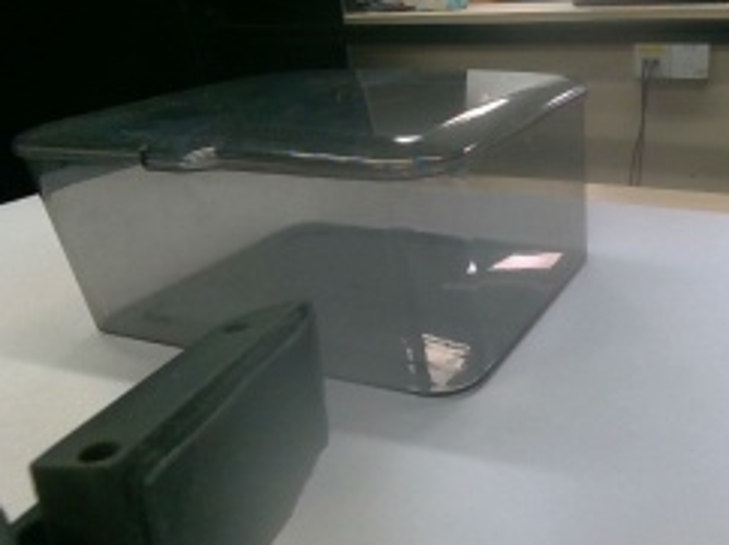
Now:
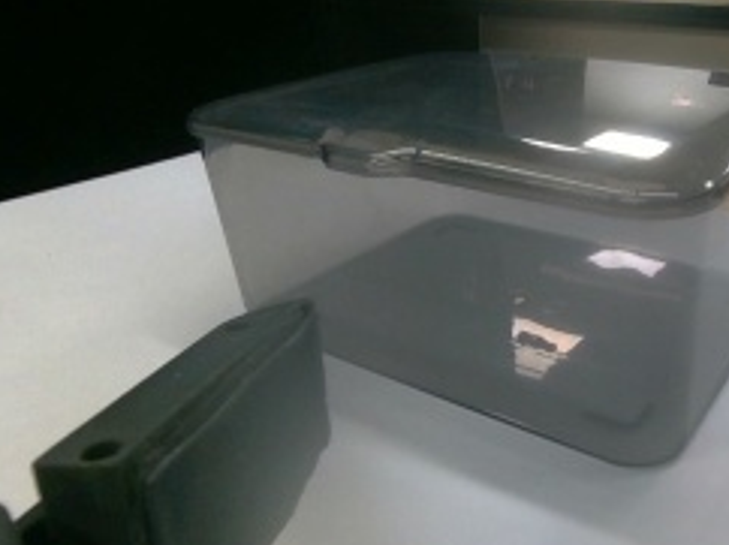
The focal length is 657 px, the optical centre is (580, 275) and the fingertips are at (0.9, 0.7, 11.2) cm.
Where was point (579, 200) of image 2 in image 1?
[360, 171]
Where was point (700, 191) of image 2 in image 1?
[460, 153]
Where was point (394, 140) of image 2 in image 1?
[204, 140]
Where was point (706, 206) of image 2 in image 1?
[466, 166]
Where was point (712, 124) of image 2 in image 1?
[490, 103]
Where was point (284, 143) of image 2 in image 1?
[108, 154]
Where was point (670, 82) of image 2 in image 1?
[482, 78]
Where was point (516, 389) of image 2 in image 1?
[344, 352]
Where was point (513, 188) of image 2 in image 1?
[307, 169]
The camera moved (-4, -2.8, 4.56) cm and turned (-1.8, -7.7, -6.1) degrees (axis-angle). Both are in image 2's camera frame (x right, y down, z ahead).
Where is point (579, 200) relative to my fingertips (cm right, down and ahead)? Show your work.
Same point in image 1: (360, 171)
Lens distortion: small
Without the rotation = (360, 171) rotated by (1.8, 7.7, 6.1) degrees = (466, 136)
Disparity in x = 466 − 579 = -113 px
Pixels from centre = 466 − 580 = -114 px
Depth = (focal length × move right − pixels from centre × move ahead) ÷ disparity = (657 × (-4) − (-114) × 4.56) ÷ (-113) = (-2628 − (-519.84)) ÷ (-113) = -2108.16 ÷ (-113) = 18.7 cm
Right of the camera = (x − centre x) × depth ÷ focal length = (579 − 580) × 18.7 ÷ 657 = 0.0 cm
Down from the camera = (y − centre y) × depth ÷ focal length = (200 − 275) × 18.7 ÷ 657 = -2.1 cm
Offset = (right, down, depth) − fingertips = (0.0, -2.1, 18.7) − (0.9, 0.7, 11.2) = (-0.9, -2.8, 7.5) cm
Would closing now pinch that exact spot? no
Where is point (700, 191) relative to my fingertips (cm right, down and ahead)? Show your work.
Same point in image 1: (460, 153)
Lens distortion: small
Without the rotation = (460, 153) rotated by (1.8, 7.7, 6.1) degrees = (563, 126)
Disparity in x = 563 − 700 = -137 px
Pixels from centre = 563 − 580 = -17 px
Depth = (focal length × move right − pixels from centre × move ahead) ÷ disparity = (657 × (-4) − (-17) × 4.56) ÷ (-137) = (-2628 − (-77.52)) ÷ (-137) = -2550.48 ÷ (-137) = 18.6 cm
Right of the camera = (x − centre x) × depth ÷ focal length = (700 − 580) × 18.6 ÷ 657 = 3.4 cm
Down from the camera = (y − centre y) × depth ÷ focal length = (191 − 275) × 18.6 ÷ 657 = -2.4 cm
Offset = (right, down, depth) − fingertips = (3.4, -2.4, 18.6) − (0.9, 0.7, 11.2) = (2.5, -3.1, 7.4) cm
Would closing now pinch that exact spot? no
